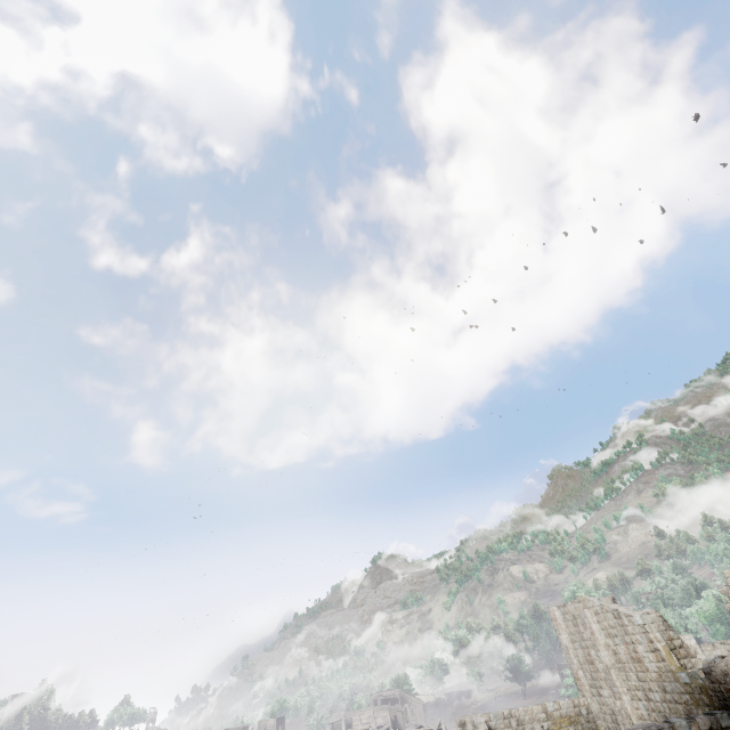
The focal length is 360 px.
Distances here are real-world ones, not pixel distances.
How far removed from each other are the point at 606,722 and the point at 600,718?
0.58m

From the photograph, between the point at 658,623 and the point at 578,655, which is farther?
the point at 578,655

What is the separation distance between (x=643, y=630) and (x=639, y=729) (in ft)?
26.0

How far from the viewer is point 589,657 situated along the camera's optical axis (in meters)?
28.5

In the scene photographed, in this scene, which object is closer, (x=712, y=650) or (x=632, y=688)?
(x=632, y=688)

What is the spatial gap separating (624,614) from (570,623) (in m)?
7.25

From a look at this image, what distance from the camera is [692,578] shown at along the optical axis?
7650cm

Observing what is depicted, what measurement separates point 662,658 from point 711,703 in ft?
9.20

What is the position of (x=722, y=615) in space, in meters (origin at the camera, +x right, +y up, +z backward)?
(52.51, -36.76, -53.59)

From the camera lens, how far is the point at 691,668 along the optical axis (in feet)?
72.7

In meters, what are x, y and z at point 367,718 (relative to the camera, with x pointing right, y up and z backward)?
(0.45, -55.52, -57.41)

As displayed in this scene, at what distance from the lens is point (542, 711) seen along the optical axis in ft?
91.6

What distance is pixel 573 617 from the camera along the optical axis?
30.1 meters

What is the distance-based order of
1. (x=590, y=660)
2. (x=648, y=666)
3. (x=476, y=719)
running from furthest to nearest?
1. (x=590, y=660)
2. (x=476, y=719)
3. (x=648, y=666)

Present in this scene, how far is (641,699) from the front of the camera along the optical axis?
23797 millimetres

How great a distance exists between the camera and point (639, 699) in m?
24.0

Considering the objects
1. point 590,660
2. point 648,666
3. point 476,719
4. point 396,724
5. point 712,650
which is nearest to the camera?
point 648,666

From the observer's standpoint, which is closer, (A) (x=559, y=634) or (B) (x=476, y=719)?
(B) (x=476, y=719)

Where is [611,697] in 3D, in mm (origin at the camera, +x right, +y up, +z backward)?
(17855, -24040, -26391)

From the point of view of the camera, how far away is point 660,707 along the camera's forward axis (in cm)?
2241

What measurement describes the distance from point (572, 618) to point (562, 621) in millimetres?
1608

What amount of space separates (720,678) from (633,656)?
6.73 metres

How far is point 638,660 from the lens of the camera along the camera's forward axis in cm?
2392
